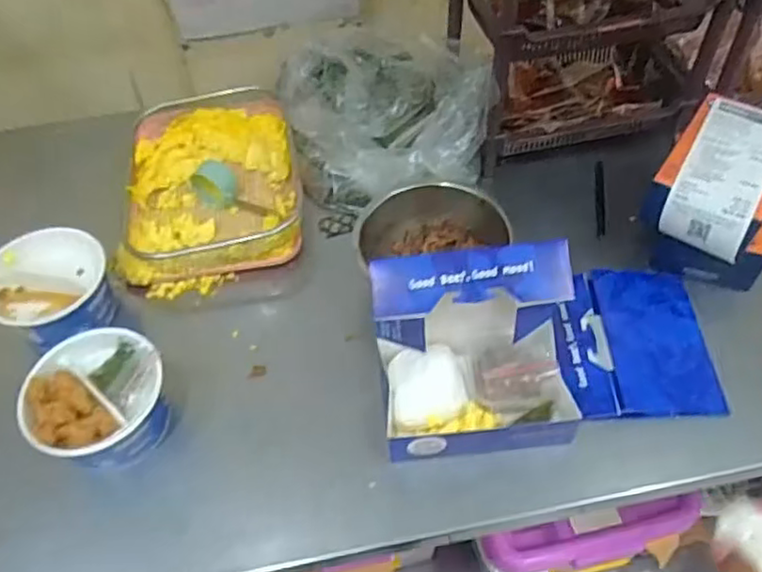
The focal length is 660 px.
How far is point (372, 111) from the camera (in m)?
0.781
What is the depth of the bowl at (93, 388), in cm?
63.9
